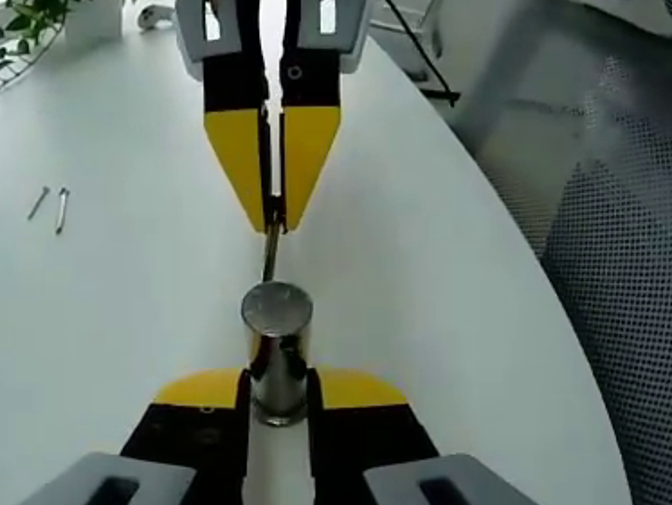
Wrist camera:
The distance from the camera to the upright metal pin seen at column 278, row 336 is 101 mm.
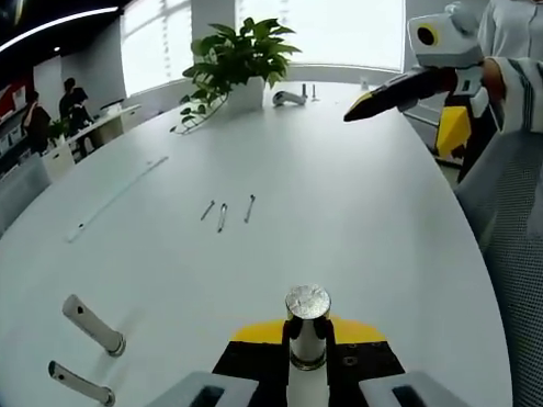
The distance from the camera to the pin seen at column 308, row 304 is 99 mm.
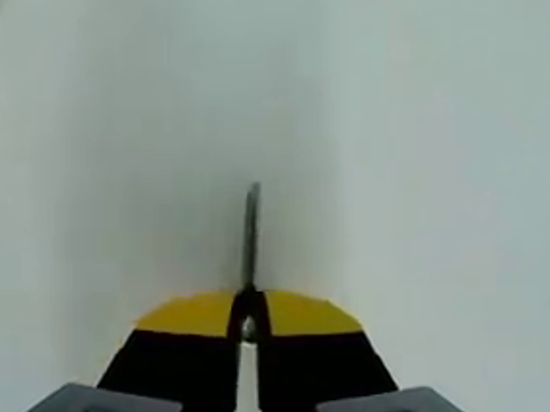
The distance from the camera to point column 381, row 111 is 139 mm.
